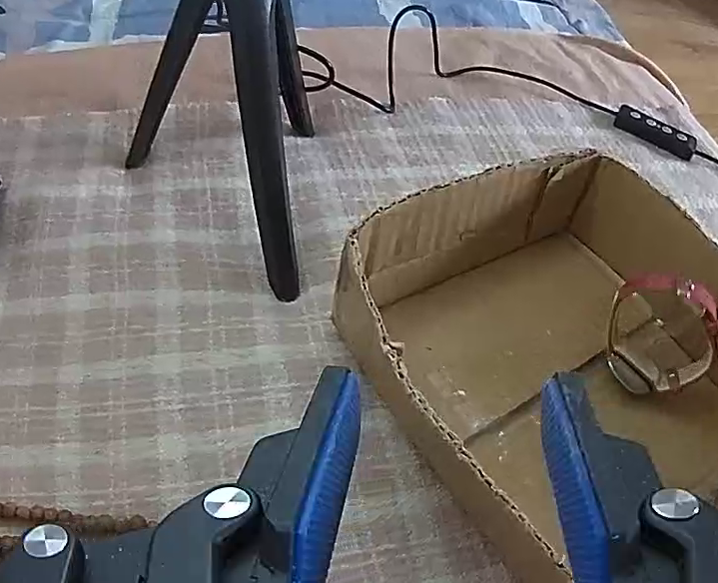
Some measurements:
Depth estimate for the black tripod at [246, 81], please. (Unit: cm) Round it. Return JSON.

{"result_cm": 26}

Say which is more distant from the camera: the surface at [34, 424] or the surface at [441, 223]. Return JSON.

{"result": "surface at [441, 223]"}

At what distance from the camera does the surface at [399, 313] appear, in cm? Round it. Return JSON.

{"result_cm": 30}

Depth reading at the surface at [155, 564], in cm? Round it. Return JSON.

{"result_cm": 7}

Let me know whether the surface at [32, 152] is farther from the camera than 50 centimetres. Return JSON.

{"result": false}

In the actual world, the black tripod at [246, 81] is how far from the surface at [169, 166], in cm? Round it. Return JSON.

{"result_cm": 12}

